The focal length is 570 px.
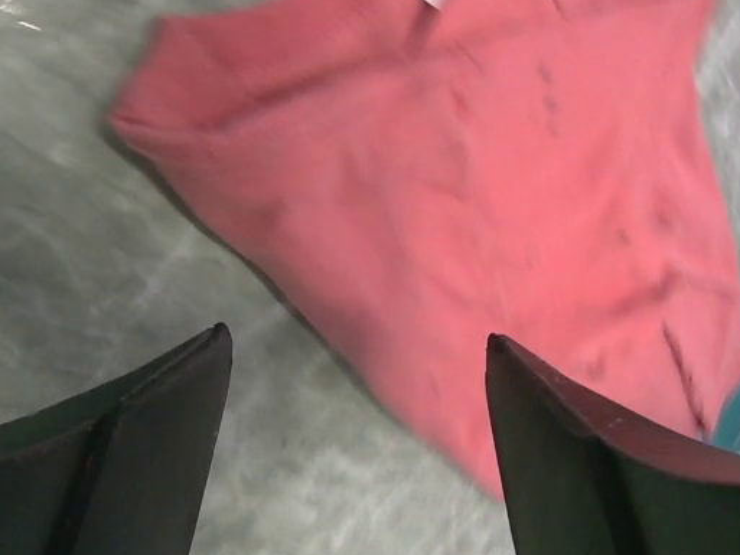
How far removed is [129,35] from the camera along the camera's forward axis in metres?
0.144

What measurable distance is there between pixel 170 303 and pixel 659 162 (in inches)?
11.38

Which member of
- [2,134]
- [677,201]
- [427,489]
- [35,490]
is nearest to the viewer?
[35,490]

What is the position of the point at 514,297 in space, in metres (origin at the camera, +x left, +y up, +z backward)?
(-0.070, -0.010, -0.273)

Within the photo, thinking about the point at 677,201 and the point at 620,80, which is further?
the point at 677,201

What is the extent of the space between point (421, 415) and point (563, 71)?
163 mm

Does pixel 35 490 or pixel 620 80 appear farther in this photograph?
pixel 620 80

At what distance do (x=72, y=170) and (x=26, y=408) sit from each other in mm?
68

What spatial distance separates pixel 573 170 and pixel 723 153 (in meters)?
0.213

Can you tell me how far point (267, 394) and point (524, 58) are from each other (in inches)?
6.53

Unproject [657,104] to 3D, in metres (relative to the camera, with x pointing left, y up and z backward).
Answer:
(-0.157, 0.095, -0.304)

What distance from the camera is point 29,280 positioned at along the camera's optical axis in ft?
0.485

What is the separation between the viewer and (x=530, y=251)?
0.271 m

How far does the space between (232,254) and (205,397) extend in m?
0.064

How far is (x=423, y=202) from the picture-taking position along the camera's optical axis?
209 mm

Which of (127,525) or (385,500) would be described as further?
(385,500)

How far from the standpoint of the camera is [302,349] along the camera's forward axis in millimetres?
214

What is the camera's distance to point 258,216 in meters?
0.159

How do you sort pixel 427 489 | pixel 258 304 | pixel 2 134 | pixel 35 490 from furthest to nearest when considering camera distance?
pixel 427 489, pixel 258 304, pixel 2 134, pixel 35 490

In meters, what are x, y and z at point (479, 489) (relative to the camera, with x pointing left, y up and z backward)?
(-0.065, -0.127, -0.335)

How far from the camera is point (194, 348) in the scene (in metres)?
0.126

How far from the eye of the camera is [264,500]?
0.227 metres

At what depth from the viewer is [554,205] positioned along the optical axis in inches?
10.73
